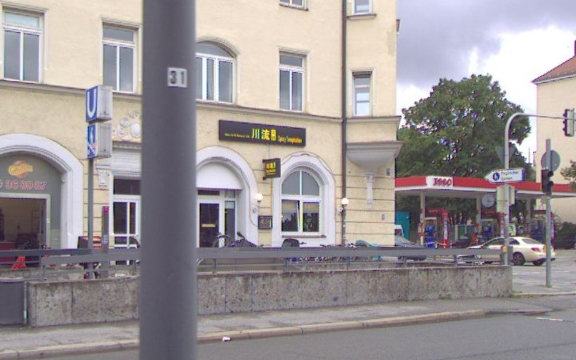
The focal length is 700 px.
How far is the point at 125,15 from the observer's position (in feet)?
7.25

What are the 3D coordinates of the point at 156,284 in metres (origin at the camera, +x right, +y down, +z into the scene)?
(-0.41, 0.31, 2.15)

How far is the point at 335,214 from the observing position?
84.1 ft

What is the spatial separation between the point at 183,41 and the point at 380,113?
78.3 ft

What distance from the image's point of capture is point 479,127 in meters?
83.5

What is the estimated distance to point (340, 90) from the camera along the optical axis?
25.9m

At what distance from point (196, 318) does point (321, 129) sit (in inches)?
588

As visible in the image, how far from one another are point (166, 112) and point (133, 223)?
1.15 ft

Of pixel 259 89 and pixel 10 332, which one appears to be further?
pixel 259 89

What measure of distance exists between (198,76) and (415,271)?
1018 centimetres

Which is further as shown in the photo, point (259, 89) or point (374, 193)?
point (374, 193)

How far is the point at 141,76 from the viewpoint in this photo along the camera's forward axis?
7.28ft

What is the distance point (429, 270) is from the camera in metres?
16.1

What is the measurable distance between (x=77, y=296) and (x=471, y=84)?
7496cm

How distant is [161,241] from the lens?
2.17m

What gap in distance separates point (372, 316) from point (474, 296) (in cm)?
392

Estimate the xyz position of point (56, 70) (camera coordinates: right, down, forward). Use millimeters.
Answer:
(-6541, -3001, 19435)

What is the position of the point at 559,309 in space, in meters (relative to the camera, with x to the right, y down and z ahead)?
(5.23, 2.46, 14.52)

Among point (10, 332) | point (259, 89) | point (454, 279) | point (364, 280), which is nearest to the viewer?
point (10, 332)

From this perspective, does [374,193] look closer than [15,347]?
No

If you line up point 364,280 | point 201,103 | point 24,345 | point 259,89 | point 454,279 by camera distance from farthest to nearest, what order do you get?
point 259,89 → point 201,103 → point 454,279 → point 364,280 → point 24,345

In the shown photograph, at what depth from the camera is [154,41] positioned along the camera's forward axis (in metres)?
2.18

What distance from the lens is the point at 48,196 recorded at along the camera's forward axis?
63.7ft
